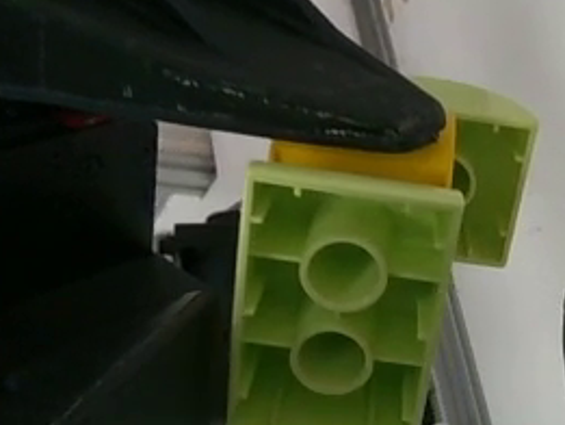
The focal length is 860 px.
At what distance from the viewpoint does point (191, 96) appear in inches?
5.37

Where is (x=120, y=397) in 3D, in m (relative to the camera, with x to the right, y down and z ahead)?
(-0.018, 0.021, 0.102)

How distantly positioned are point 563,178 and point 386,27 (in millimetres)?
232

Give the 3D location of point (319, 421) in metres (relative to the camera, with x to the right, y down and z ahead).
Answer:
(0.006, 0.034, 0.142)

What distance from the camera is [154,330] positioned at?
12.5 centimetres

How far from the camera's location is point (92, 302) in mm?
203

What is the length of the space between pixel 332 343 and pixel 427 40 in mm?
451

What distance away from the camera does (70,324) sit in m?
0.19

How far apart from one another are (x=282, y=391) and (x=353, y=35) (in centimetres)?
53.1

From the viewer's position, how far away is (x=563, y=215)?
0.43m

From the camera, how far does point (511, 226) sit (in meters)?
0.16

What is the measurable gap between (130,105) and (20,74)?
0.056 feet

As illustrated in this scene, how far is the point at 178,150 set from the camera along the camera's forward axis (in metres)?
0.86

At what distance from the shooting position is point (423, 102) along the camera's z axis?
0.14 m

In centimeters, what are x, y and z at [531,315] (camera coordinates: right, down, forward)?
(13.3, 5.5, 44.4)

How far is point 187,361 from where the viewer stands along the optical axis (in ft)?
0.41

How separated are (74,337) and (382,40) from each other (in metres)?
0.47

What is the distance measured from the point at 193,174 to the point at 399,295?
0.73m
